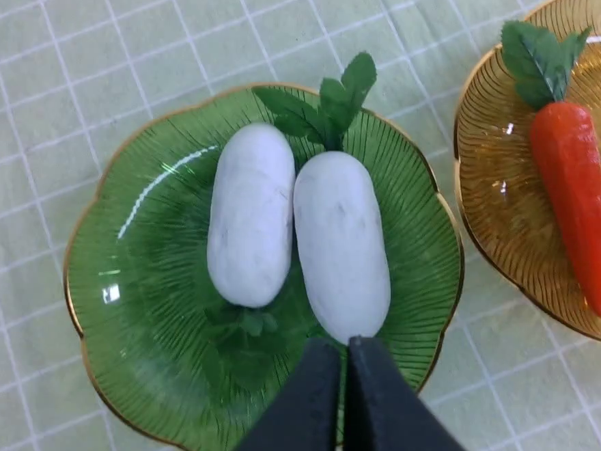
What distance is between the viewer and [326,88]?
16.18 inches

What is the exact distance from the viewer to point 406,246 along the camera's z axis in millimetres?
410

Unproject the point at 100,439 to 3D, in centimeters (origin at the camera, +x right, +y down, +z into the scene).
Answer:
(-12.9, 13.9, 40.6)

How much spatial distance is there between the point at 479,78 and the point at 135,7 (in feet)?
0.888

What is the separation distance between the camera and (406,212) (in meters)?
0.408

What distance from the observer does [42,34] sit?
1.611 ft

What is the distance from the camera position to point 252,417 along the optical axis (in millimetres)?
387

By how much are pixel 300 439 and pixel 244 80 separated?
41.3cm

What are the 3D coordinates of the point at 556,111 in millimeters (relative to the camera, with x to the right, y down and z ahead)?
(168, -74, 398)

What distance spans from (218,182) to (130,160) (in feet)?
0.206

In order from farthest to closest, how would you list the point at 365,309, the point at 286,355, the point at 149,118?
the point at 149,118 > the point at 286,355 > the point at 365,309

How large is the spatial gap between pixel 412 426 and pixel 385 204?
13.47 inches

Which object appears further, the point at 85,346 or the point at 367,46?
the point at 367,46

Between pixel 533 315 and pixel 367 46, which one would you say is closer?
pixel 533 315

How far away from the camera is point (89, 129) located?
0.467 m

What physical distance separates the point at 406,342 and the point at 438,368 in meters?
0.031

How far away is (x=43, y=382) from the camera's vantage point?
16.53 inches

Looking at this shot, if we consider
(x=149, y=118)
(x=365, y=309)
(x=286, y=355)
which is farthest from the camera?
(x=149, y=118)

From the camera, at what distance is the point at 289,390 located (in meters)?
0.093

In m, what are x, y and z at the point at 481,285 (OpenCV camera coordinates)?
(0.122, 0.040, 0.409)

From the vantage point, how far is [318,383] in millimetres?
95

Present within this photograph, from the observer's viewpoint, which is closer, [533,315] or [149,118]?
[533,315]

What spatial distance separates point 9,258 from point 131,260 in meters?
0.094
